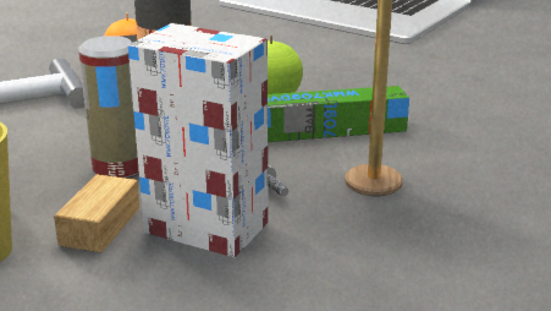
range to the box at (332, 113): 88.5 cm
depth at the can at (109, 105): 76.9 cm
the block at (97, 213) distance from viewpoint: 69.0 cm
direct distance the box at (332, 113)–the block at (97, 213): 30.4 cm
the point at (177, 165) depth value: 67.1 cm
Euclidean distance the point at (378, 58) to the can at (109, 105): 25.6 cm
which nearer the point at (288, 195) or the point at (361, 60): the point at (288, 195)
